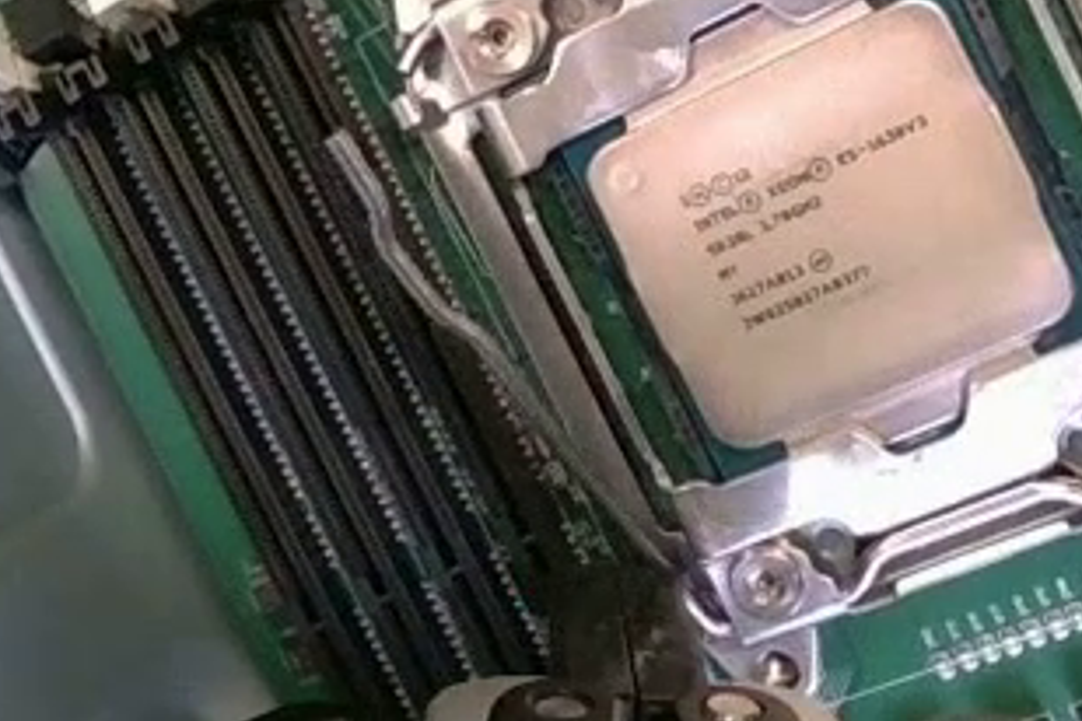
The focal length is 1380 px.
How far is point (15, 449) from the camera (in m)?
0.16
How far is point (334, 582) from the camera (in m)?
0.18
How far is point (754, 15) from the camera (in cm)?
14.8
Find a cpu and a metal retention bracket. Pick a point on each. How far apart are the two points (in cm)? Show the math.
Cpu: pixel (877, 225), depth ≈ 14.7 cm
Metal retention bracket: pixel (541, 50), depth ≈ 15.4 cm
Difference across the image ≈ 4.1 cm
Depth difference = 15.4 - 14.7 = 0.7 cm
Distance = √(difference across the image² + depth difference²) = √(4.1² + 0.7²) = 4.2 cm
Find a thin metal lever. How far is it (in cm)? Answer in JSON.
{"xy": [414, 281], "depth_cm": 16.6}
